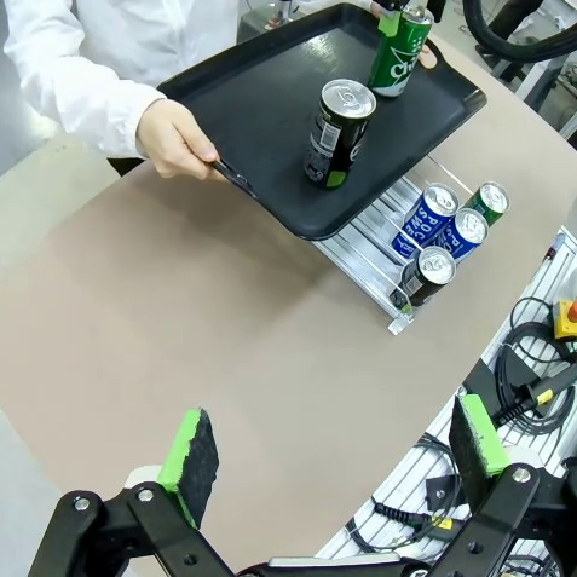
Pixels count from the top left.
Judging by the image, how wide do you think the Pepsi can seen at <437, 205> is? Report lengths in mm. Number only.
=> 45
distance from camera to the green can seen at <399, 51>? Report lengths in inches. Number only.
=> 18.3
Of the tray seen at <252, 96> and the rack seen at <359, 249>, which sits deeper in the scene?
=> rack
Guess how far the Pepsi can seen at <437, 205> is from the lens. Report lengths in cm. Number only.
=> 54.6
